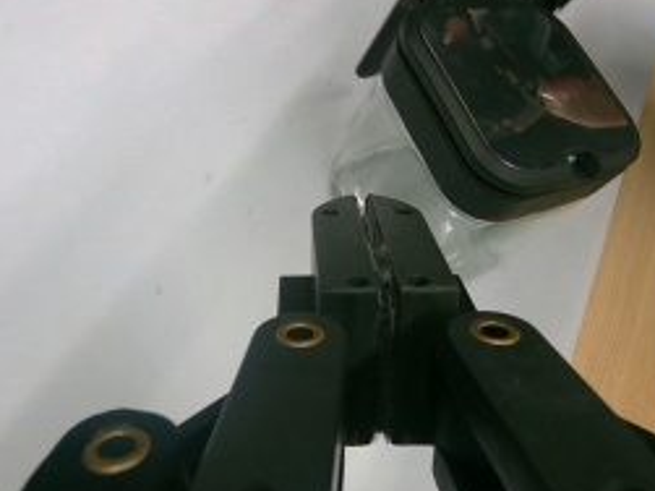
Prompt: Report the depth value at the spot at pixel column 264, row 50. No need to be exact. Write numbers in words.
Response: twenty-nine centimetres

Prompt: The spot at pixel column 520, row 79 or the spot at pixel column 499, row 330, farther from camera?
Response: the spot at pixel column 520, row 79

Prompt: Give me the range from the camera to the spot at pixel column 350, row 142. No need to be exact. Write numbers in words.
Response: twenty-five centimetres

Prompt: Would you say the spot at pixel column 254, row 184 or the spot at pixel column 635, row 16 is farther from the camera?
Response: the spot at pixel column 635, row 16

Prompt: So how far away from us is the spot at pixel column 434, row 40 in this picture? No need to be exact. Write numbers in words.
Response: nineteen centimetres

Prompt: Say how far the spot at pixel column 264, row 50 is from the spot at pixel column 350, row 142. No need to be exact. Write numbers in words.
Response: eight centimetres

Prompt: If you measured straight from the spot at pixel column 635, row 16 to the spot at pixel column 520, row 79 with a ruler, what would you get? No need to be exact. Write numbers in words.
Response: thirty-three centimetres

